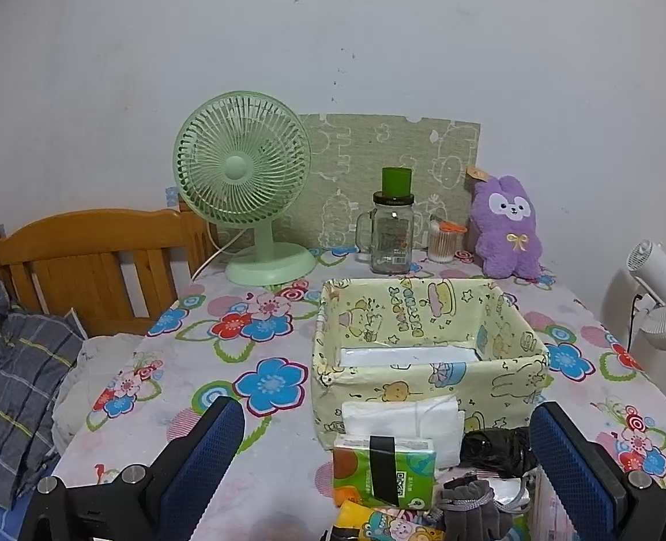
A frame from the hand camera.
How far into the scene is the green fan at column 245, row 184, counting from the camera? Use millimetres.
The depth is 498 mm.
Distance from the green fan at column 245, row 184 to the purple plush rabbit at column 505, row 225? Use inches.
18.1 in
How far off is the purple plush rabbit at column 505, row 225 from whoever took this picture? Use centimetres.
It's roughly 60.1 cm from the lens.
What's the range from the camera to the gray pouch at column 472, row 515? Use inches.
7.2 in.
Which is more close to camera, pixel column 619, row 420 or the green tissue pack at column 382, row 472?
The green tissue pack at column 382, row 472, by the look of it.
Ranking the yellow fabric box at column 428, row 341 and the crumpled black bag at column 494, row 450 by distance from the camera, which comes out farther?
Looks like the yellow fabric box.
